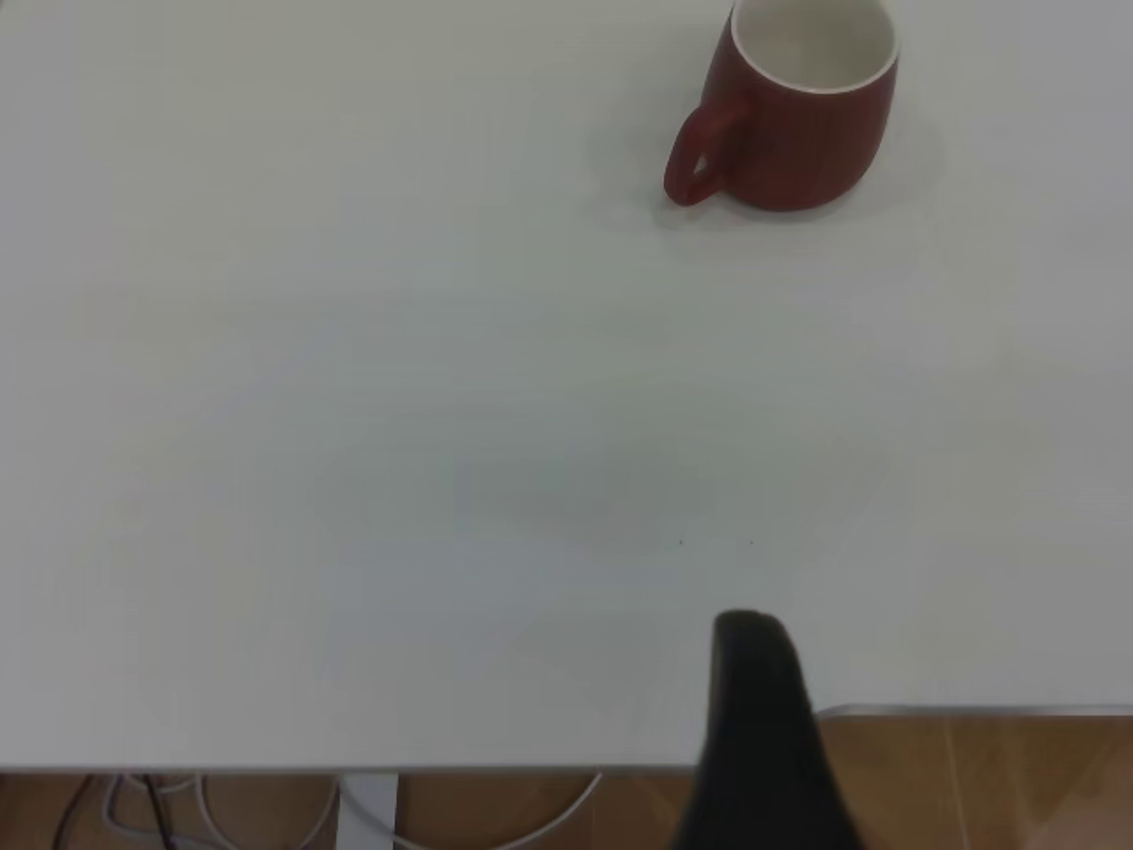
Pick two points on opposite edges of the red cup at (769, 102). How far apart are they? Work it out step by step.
Physical size ≈ 8.8 cm
Opposite edges: (701, 98), (888, 109)
Apparent size = √((888 − 701)² + (109 − 98)²) = 187 px
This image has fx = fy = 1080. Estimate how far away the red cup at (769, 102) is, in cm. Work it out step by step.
Depth = focal length × physical size ÷ apparent size = 1080 × 8.8 ÷ 187 = 50.8 cm
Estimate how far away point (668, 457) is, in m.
0.503
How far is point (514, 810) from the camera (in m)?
1.235
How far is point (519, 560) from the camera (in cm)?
48.0
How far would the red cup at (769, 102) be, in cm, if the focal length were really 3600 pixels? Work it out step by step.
Depth = focal length × physical size ÷ apparent size = 3600 × 8.8 ÷ 187 = 169.4 cm
